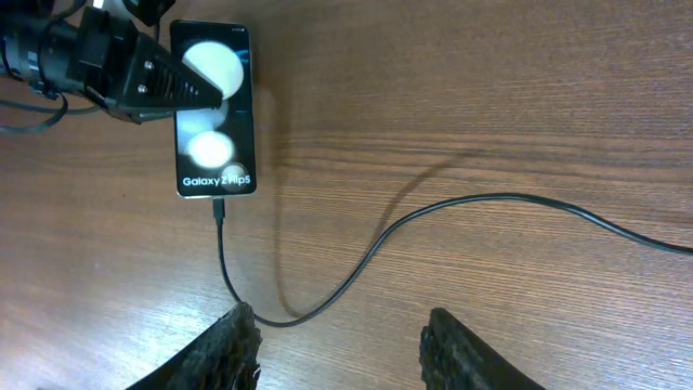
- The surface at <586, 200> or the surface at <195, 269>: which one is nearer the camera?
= surface at <586, 200>
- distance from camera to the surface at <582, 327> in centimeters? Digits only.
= 23.8
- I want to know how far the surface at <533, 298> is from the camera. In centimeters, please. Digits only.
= 25.1
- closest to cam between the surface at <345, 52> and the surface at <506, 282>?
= surface at <506, 282>
